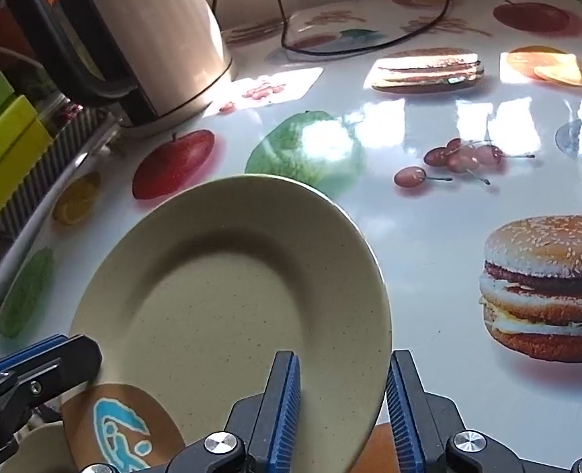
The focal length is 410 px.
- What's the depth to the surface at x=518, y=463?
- Roughly 6.3 cm
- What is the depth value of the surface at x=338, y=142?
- Roughly 28.0 cm
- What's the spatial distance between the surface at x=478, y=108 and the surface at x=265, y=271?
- Roughly 20.0 cm
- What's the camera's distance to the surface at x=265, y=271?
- Roughly 15.5 cm
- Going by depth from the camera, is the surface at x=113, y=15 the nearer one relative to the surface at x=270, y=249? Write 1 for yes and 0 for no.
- 0
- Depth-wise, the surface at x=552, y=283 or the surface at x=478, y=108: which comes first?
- The surface at x=552, y=283
